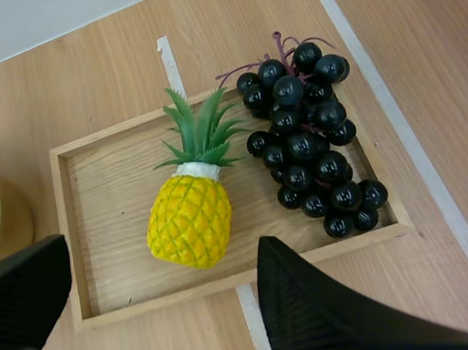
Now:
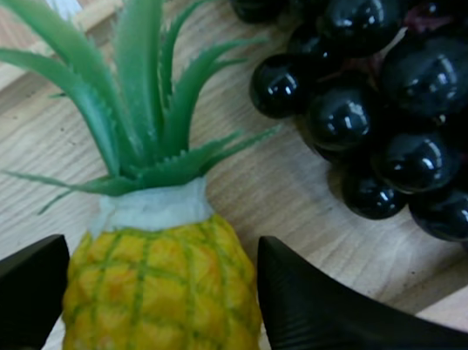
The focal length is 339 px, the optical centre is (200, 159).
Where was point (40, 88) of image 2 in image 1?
[160, 125]
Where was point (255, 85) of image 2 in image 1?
[249, 140]
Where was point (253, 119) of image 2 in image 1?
[249, 159]
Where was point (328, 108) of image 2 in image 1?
[270, 152]
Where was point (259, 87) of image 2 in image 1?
[250, 141]
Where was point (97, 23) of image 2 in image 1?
[192, 104]
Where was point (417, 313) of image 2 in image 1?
[299, 254]
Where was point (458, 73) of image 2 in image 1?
[309, 145]
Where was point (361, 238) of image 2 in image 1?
[287, 223]
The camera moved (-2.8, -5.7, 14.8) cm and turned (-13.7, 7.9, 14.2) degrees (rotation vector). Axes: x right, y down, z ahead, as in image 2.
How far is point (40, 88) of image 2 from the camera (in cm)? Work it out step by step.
Match in image 1: (160, 125)
Lens distortion: small
Corrected for the turn = (160, 125) rotated by (13.7, -7.9, -14.2) degrees = (90, 56)
Parallax in x = 90 - 40 = 50 px
Pixels from centre = 90 - 200 = -110 px
Depth = (focal length * move right - pixels from centre * move ahead) / parallax = (339 * (-2.8) - (-110) * 14.8) / 50 = (-949.2 - (-1628)) / 50 = 678.8 / 50 = 13.6 cm
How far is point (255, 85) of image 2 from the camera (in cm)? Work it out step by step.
Match in image 1: (249, 140)
Lens distortion: small
Corrected for the turn = (249, 140) rotated by (13.7, -7.9, -14.2) degrees = (187, 51)
Parallax in x = 187 - 255 = -68 px
Pixels from centre = 187 - 200 = -13 px
Depth = (focal length * move right - pixels from centre * move ahead) / parallax = (339 * (-2.8) - (-13) * 14.8) / (-68) = (-949.2 - (-192.4)) / (-68) = -756.8 / (-68) = 11.1 cm
